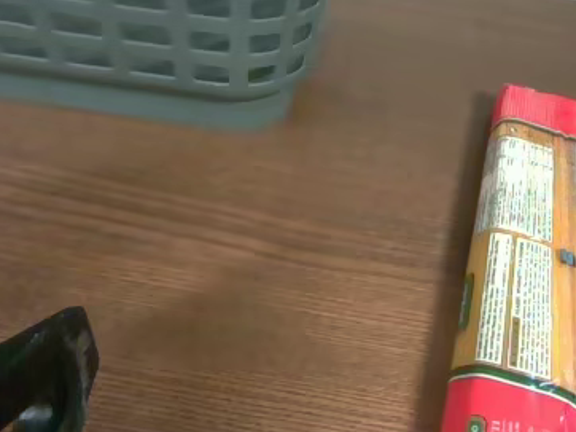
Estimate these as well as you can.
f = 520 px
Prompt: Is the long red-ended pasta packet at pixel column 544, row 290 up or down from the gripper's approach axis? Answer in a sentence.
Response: In gripper coordinates, pointing straight at the long red-ended pasta packet at pixel column 544, row 290 requires the gripper to move down.

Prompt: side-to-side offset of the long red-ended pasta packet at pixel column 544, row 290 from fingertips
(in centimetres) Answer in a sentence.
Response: The side-to-side move that centers the gripper on the long red-ended pasta packet at pixel column 544, row 290 is 9.3 cm to the right.

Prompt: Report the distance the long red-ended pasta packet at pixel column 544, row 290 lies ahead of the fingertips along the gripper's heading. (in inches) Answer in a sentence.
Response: The forward distance from the fingertips along the tool axis to the long red-ended pasta packet at pixel column 544, row 290 is 5.0 in.

